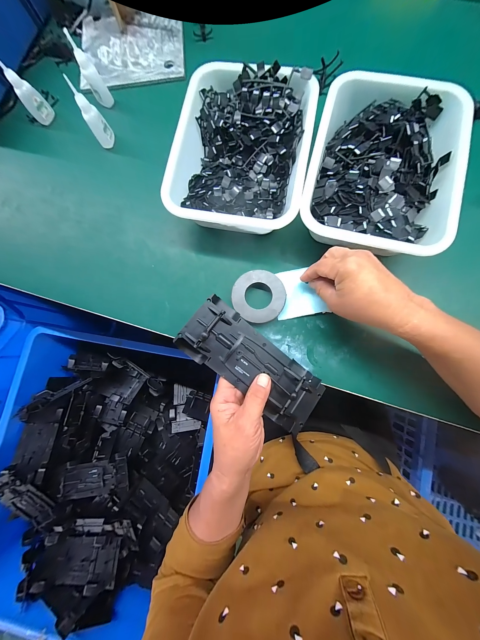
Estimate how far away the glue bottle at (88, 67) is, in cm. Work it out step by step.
Endpoints: (63, 27), (110, 108)
Actual span ≈ 15.3 cm
Span in pixels = √((110 − 63)² + (108 − 27)²) = 94 px
Focal length ≈ 200 px
Depth = focal length × actual span / span in pixels = 200 × 15.3 / 94 = 32.6 cm
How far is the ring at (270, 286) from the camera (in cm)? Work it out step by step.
Endpoints: (231, 296), (286, 296)
Actual span ≈ 8.1 cm
Span in pixels = 286 − 231 = 55 px
Depth = focal length × actual span / span in pixels = 200 × 8.1 / 55 = 29.5 cm
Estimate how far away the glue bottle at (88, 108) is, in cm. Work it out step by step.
Endpoints: (63, 73), (113, 147)
Actual span ≈ 14.2 cm
Span in pixels = √((113 − 63)² + (147 − 73)²) = 89 px
Depth = focal length × actual span / span in pixels = 200 × 14.2 / 89 = 31.9 cm
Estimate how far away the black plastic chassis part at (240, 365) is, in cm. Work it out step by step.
Endpoints: (190, 318), (310, 413)
Actual span ≈ 18.9 cm
Span in pixels = √((310 − 190)² + (413 − 318)²) = 153 px
Depth = focal length × actual span / span in pixels = 200 × 18.9 / 153 = 24.7 cm
